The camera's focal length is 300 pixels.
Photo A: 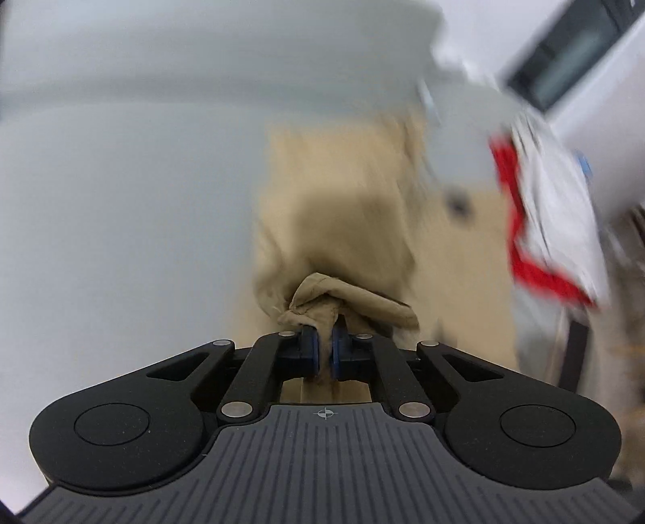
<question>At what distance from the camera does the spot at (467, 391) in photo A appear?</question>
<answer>6.4 cm</answer>
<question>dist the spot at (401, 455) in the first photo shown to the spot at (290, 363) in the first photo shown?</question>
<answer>5.7 cm</answer>
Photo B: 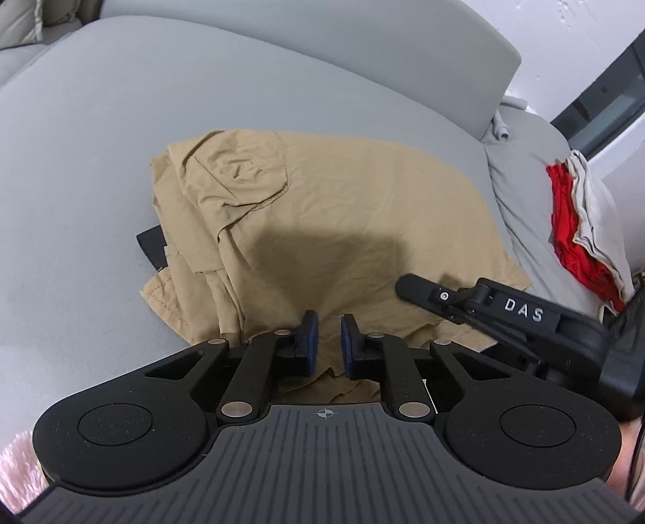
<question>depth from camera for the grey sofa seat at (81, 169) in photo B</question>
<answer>15.0 cm</answer>
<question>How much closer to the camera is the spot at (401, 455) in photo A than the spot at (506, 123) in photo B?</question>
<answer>51.8 cm</answer>
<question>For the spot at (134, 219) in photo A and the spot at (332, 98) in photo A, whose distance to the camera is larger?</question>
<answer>the spot at (332, 98) in photo A</answer>
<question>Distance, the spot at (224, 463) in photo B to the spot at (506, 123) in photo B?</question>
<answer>75.7 cm</answer>
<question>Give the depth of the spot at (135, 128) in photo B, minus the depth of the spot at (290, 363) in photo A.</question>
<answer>9.0 cm</answer>
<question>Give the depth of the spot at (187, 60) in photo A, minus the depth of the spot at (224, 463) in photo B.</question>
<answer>28.8 cm</answer>
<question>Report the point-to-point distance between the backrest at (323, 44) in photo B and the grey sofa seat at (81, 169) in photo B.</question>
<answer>42.9 cm</answer>
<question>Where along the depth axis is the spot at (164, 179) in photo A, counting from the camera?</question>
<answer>26.6 cm</answer>
